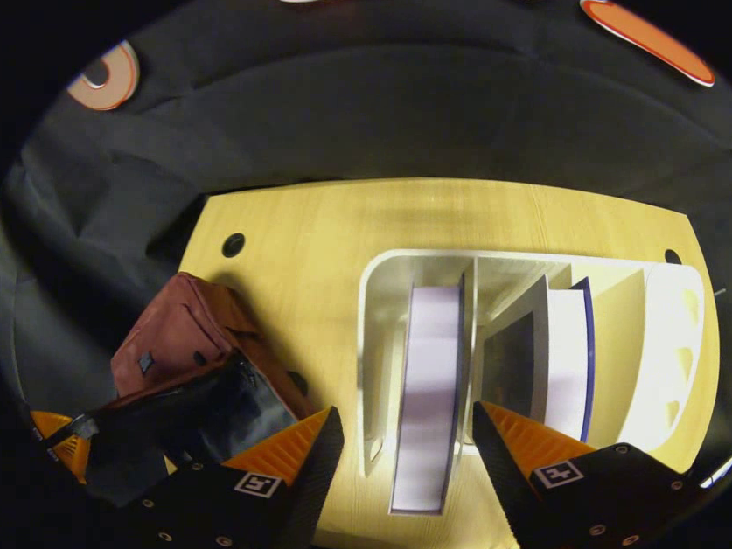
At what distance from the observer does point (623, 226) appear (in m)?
0.343

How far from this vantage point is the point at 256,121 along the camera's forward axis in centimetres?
28.2

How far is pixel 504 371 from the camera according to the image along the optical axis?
192 mm

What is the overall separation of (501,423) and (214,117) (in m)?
0.430

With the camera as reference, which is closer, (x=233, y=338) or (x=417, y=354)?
(x=417, y=354)

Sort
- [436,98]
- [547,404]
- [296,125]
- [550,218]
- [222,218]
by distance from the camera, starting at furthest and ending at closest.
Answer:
[222,218], [550,218], [296,125], [436,98], [547,404]

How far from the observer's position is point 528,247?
0.370 meters

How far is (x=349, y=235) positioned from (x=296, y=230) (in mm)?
99

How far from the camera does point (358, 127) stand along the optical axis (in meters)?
0.295

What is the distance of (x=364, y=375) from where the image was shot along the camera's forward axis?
0.203 m

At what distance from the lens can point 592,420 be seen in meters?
0.187

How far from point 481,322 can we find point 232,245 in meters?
0.455

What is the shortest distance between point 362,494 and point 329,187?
1.883 ft

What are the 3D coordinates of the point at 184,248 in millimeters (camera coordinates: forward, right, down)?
(558, -426, -74)

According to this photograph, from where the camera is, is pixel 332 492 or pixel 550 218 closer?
pixel 332 492

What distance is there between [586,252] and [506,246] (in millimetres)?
143

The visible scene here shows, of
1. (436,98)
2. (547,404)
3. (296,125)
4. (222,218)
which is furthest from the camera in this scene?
(222,218)

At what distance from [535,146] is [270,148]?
0.356 metres

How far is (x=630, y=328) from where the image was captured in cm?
16.4

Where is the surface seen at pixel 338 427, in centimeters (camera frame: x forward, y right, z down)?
(13.4, -1.8, 9.6)

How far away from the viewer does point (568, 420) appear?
9.7 centimetres

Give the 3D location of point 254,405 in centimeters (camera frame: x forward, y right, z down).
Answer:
(32.2, -15.6, 19.6)

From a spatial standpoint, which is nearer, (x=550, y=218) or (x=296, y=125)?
(x=296, y=125)
